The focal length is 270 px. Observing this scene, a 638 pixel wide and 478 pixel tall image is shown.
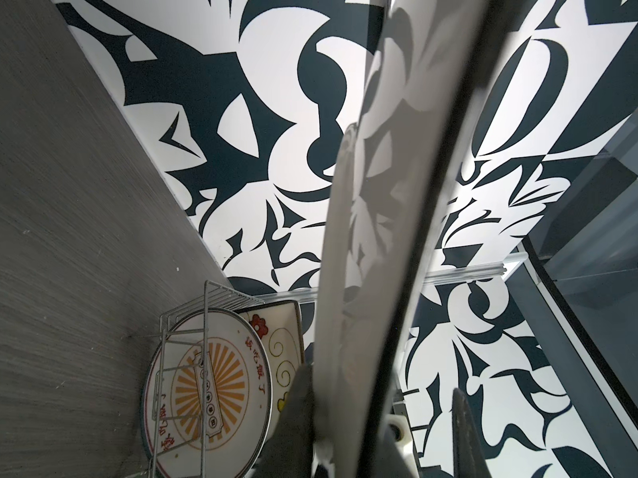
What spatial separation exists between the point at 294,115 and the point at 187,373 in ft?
1.347

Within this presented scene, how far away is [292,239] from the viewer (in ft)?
2.392

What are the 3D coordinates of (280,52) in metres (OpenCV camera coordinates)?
(-0.057, -0.258, 0.387)

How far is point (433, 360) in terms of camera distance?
818mm

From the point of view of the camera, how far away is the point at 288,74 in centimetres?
41.1

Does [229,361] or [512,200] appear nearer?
[229,361]

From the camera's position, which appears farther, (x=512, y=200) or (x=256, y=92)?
(x=512, y=200)

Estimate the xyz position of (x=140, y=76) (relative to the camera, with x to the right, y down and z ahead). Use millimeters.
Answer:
(-259, -221, 389)

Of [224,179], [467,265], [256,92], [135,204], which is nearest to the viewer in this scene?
[135,204]

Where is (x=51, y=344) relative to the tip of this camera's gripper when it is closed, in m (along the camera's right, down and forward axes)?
(-0.255, 0.045, 0.169)

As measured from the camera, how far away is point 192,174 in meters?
0.530

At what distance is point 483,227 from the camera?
2.524ft

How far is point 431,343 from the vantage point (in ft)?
2.774

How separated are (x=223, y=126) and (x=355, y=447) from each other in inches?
19.41

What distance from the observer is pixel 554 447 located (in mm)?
691

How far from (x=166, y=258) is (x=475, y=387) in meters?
0.862

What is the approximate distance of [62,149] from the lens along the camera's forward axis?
0.291 m

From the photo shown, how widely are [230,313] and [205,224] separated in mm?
334

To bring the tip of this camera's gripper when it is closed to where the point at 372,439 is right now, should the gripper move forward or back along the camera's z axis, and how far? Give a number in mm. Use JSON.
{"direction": "back", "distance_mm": 36}

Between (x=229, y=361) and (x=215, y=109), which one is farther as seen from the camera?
(x=215, y=109)

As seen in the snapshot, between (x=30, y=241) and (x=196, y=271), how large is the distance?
1.087ft

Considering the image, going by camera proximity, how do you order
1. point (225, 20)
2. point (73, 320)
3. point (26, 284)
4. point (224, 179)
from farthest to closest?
point (224, 179) → point (225, 20) → point (73, 320) → point (26, 284)

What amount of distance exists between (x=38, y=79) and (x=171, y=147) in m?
0.211

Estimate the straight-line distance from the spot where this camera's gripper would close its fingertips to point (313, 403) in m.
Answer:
0.015

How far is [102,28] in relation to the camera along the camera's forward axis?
1.126ft

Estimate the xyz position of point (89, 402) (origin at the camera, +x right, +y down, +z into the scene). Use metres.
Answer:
(-0.245, 0.163, 0.302)

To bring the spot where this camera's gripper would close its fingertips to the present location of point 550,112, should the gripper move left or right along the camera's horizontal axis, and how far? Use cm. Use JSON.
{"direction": "right", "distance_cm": 45.0}
